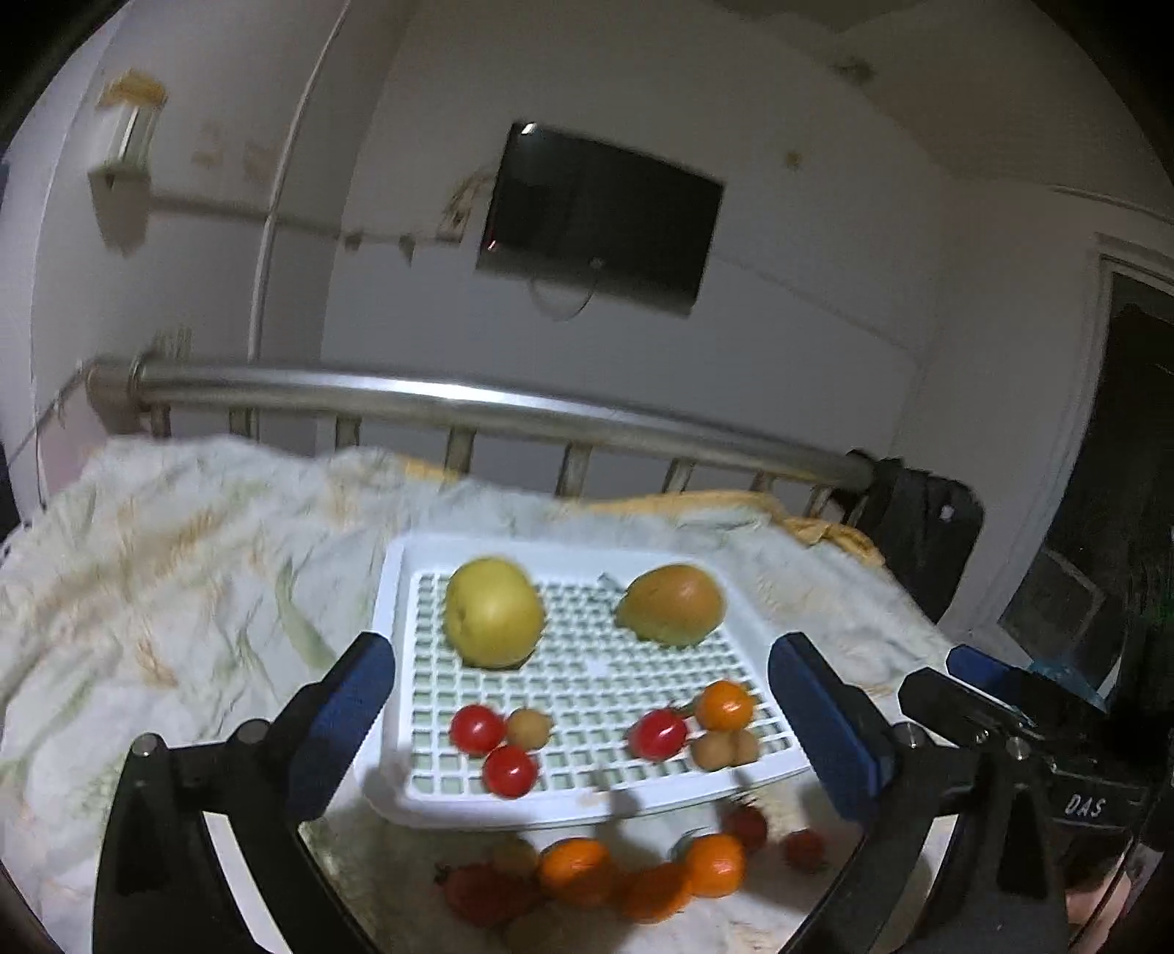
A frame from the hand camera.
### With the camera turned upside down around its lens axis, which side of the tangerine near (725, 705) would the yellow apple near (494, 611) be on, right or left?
right

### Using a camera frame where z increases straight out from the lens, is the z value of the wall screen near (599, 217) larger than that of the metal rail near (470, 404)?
yes

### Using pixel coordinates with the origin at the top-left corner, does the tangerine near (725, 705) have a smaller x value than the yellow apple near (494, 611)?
no

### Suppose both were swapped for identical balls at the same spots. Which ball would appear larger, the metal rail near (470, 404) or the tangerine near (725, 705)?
the tangerine

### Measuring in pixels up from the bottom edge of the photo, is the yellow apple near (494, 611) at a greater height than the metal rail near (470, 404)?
no

